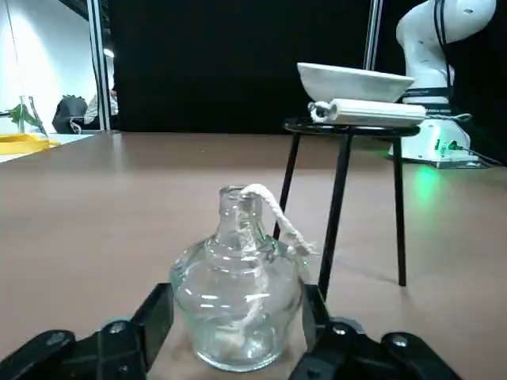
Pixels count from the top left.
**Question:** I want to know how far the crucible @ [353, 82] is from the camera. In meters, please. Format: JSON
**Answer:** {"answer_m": 0.147}

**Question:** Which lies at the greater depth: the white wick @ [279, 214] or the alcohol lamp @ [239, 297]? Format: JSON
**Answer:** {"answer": "white wick"}

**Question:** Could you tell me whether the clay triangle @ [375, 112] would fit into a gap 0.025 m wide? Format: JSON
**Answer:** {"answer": true}

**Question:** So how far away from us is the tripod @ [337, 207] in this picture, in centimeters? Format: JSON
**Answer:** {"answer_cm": 17.7}

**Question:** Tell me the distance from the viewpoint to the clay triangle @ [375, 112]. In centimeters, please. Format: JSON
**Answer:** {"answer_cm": 15.1}

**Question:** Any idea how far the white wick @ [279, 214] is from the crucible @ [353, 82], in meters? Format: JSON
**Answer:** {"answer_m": 0.075}

